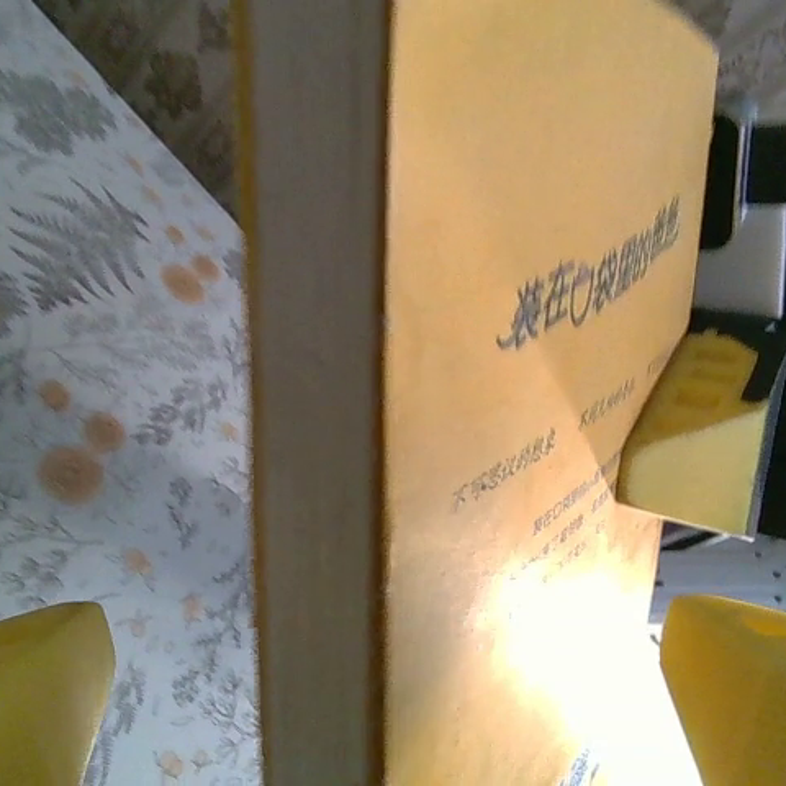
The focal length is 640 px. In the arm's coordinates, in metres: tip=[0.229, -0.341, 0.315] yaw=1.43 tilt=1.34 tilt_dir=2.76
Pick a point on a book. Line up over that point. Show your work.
Book: at (472, 187)
Going straight down, the gripper lands at: (389, 627)
Error right in the image: about -0.030 m, after correcting for the viewing angle (in raw pixels, the point is right of the landing spot)
Error up in the image: about 0.028 m
Image right, in the arm's axes = (cos(yaw), sin(yaw)) = (cos(1.43), sin(1.43)) = (0.140, 0.990)
Image up, in the arm's axes = (-sin(yaw), cos(yaw)) = (-0.990, 0.140)
Move = error right * image right + error up * image up = -0.030 * (0.140, 0.990) + 0.028 * (-0.990, 0.140) = (-0.032, -0.026) m
Target = tip + move = (0.229, -0.341) + (-0.032, -0.026) = (0.197, -0.367) m
Length of the move = sqrt((-0.032)^2 + (-0.026)^2) = 0.041 m
Lined up before moving (within 0.02 m)? 0.041 >= 0.02, so no
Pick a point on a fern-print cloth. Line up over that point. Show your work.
Fern-print cloth: at (49, 343)
Going straight down, the gripper lands at: (389, 627)
Error right in the image: about -0.031 m
Error up in the image: about 0.285 m
Image right, in the arm's axes = (cos(yaw), sin(yaw)) = (cos(1.43), sin(1.43)) = (0.140, 0.990)
Image up, in the arm's axes = (-sin(yaw), cos(yaw)) = (-0.990, 0.140)
Move = error right * image right + error up * image up = -0.031 * (0.140, 0.990) + 0.285 * (-0.990, 0.140) = (-0.286, 0.009) m
Target = tip + move = (0.229, -0.341) + (-0.286, 0.009) = (-0.057, -0.332) m
Length of the move = sqrt((-0.286)^2 + 0.009^2) = 0.286 m
Lined up before moving (within 0.02 m)? 0.286 >= 0.02, so no
